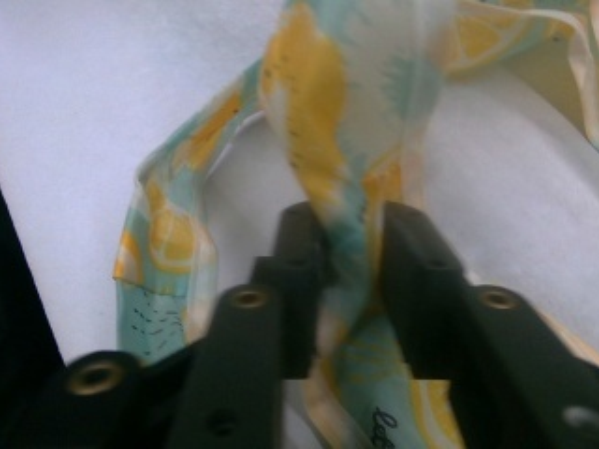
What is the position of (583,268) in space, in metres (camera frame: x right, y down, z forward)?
(0.082, 0.013, 0.113)

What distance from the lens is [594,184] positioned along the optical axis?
0.371 feet

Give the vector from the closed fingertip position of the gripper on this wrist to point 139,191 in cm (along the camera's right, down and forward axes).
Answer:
(-5.8, -1.6, 0.1)

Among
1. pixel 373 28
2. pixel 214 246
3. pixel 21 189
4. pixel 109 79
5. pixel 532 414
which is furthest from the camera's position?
pixel 109 79

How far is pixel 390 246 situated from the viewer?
8.9 centimetres

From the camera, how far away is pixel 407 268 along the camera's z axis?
0.080 metres

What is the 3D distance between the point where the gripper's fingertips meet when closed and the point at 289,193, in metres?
0.024

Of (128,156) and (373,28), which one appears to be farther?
(128,156)

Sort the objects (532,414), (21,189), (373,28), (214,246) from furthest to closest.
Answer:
(21,189) > (214,246) > (373,28) > (532,414)

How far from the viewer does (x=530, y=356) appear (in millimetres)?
54

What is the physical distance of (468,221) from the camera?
12.2 centimetres

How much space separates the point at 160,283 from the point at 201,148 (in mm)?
44

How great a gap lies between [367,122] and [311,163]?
0.015m

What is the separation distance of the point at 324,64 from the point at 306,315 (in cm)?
5.0

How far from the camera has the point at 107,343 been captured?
96 millimetres

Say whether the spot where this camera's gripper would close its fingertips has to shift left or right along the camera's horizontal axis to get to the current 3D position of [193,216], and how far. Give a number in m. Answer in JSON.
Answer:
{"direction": "left", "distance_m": 0.041}

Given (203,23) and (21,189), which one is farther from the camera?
(203,23)

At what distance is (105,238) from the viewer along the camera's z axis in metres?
0.118

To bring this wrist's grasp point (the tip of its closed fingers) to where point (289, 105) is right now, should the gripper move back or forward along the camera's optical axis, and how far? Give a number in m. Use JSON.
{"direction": "back", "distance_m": 0.024}

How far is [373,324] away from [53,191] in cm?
10.6

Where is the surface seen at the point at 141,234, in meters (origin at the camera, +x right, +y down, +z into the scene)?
(-0.039, 0.003, 0.103)

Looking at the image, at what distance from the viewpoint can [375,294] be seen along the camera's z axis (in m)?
0.094

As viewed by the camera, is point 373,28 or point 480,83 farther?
point 480,83

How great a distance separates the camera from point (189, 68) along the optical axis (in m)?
0.154

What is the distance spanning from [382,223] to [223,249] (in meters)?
0.041

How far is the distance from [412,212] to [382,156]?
15 mm

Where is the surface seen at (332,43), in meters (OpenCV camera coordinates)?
(0.007, -0.036, 0.080)
